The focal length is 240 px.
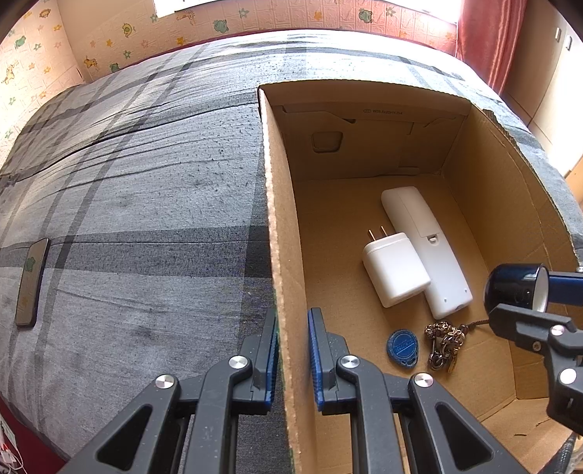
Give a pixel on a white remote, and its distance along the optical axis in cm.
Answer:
(427, 250), 18.6 cm

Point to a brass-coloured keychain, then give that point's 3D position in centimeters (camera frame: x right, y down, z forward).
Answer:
(445, 345), at (12.1, 8.3, 14.6)

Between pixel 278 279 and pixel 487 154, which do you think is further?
pixel 487 154

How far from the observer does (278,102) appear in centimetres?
17.6

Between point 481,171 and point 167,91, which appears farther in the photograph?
point 167,91

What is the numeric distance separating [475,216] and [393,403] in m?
0.235

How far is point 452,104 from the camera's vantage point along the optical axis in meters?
0.173

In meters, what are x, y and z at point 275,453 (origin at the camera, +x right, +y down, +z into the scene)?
(-0.012, 0.158, 0.123)

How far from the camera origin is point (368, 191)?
0.243 meters

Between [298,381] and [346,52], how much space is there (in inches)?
28.51

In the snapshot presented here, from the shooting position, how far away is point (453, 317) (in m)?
0.170

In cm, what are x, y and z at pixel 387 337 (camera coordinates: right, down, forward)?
(7.6, 7.8, 16.8)

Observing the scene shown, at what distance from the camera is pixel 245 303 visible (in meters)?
0.190

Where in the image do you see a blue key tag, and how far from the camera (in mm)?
(402,345), 159 mm

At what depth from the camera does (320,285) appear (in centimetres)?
19.2

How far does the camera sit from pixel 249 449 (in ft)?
0.408

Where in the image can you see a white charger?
[394, 269]

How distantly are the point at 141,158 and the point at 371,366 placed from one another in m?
0.395

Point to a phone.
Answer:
(32,283)

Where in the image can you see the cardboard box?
(291, 335)

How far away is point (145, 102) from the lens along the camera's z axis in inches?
17.04

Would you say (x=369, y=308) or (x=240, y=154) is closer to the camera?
(x=369, y=308)

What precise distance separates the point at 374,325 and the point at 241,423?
0.129m
